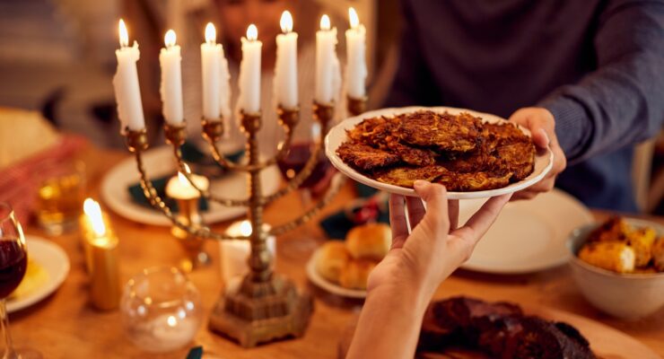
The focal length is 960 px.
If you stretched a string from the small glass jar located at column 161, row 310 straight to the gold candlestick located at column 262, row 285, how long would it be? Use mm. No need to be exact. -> 113
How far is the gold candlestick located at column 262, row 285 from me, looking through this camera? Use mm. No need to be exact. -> 1025
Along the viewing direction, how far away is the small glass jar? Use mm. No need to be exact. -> 974
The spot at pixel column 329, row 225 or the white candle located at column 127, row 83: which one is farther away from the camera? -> spot at pixel column 329, row 225
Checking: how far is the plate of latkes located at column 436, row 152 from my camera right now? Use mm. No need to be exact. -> 851
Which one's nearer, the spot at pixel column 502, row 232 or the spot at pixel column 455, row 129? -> spot at pixel column 455, row 129
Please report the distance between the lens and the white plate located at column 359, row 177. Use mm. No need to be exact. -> 809
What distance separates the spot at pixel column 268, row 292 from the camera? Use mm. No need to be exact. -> 1029
